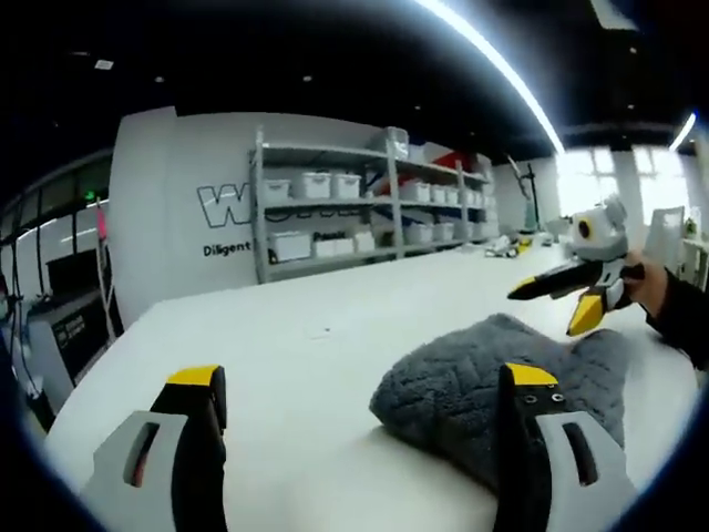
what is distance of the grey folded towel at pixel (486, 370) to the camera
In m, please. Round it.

about 0.13 m

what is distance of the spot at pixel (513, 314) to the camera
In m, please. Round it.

about 0.35 m

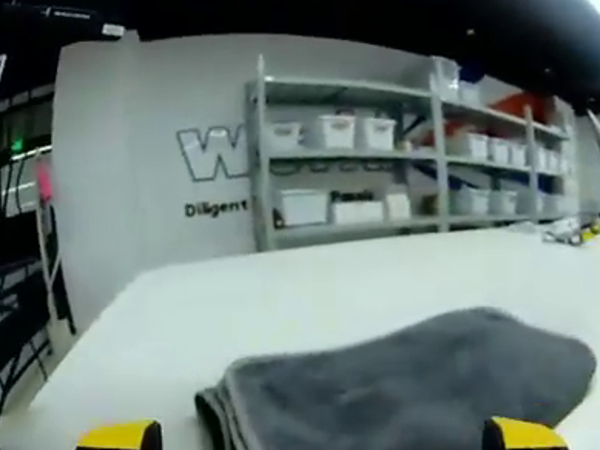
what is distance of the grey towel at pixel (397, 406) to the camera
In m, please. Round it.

about 0.19 m

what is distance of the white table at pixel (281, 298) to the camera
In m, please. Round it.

about 0.58 m

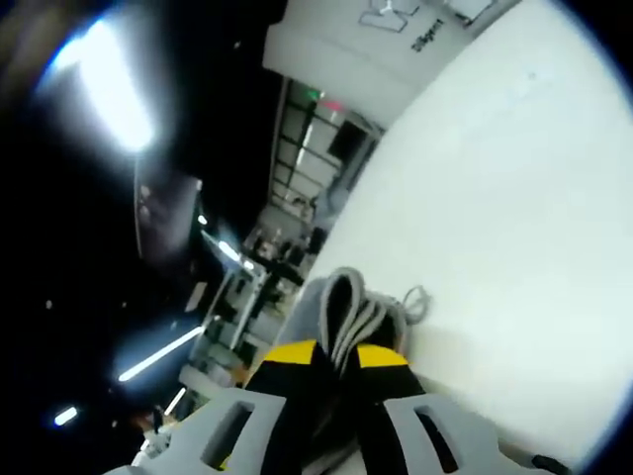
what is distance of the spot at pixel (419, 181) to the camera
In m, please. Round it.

about 0.27 m

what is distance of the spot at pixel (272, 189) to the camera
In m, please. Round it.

about 5.80 m

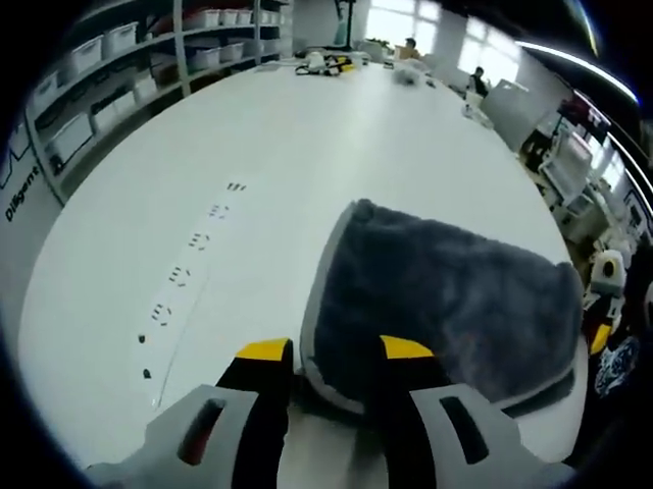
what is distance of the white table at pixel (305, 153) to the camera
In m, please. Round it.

about 0.30 m

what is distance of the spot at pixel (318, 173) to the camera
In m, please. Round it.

about 0.27 m

